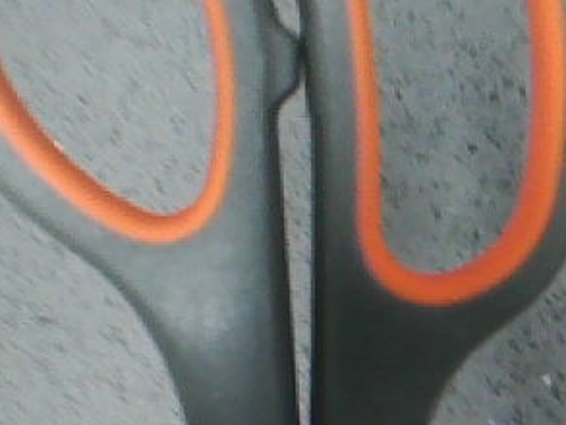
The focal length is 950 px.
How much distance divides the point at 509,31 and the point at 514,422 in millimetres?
116

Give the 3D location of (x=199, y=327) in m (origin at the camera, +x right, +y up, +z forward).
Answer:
(-0.010, -0.013, 0.110)

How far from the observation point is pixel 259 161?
10.8 cm

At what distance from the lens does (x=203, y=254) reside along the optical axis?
0.358ft

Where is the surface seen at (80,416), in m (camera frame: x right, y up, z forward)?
(-0.075, -0.075, 0.351)

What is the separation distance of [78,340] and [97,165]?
6.5 centimetres

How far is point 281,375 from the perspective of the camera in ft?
0.364

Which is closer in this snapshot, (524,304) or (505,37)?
(524,304)

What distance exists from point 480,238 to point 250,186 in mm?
189

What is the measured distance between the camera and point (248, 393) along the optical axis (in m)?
0.111

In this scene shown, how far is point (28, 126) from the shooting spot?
0.358 feet

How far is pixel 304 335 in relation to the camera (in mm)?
311

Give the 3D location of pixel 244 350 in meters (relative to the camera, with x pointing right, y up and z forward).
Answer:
(-0.004, -0.016, 0.110)

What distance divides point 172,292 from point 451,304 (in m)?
0.032

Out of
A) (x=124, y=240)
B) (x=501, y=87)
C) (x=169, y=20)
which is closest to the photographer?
(x=124, y=240)

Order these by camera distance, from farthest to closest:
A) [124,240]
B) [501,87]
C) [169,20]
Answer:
[169,20], [501,87], [124,240]

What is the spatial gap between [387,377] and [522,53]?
196 mm

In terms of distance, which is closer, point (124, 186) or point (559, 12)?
point (559, 12)

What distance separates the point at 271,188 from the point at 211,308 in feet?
0.051

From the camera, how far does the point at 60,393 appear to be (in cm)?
35.6

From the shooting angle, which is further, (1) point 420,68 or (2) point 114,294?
(2) point 114,294

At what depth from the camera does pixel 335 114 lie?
0.350ft

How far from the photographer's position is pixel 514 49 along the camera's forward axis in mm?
284
